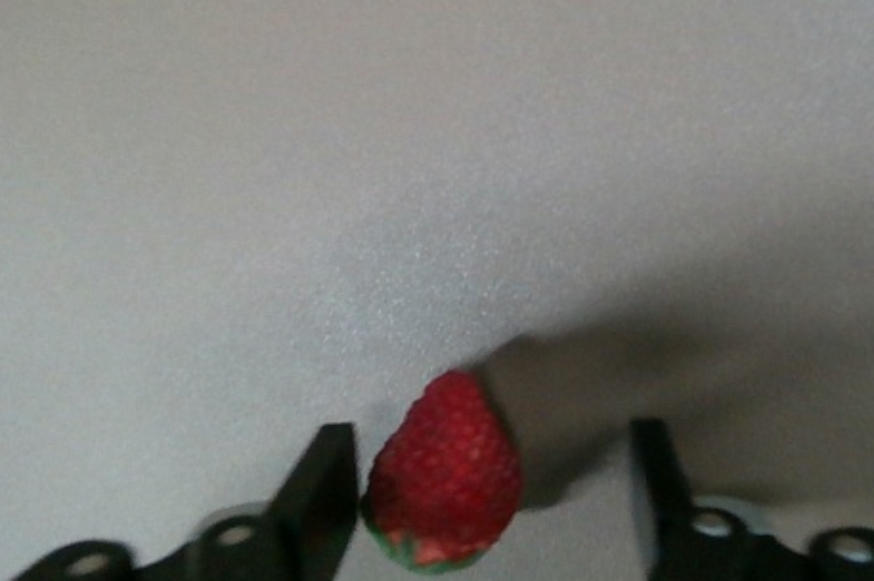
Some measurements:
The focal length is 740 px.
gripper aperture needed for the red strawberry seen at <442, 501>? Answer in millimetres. approximately 28 mm
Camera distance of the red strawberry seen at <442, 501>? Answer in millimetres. approximately 135 mm
